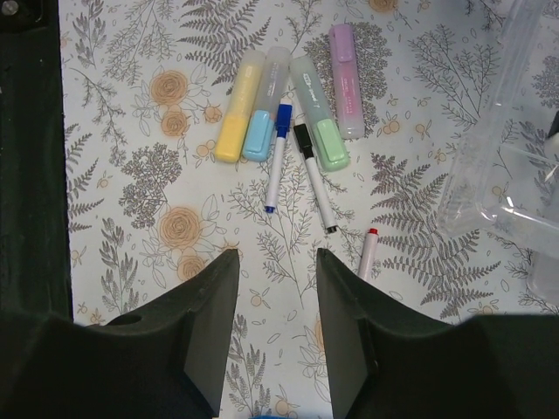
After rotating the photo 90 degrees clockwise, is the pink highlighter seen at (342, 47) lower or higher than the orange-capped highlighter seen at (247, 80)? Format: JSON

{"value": "lower"}

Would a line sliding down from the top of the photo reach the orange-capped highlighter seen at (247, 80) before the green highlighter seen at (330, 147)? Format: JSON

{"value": "yes"}

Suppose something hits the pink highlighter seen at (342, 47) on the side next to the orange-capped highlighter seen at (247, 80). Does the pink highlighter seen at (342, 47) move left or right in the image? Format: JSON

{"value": "right"}

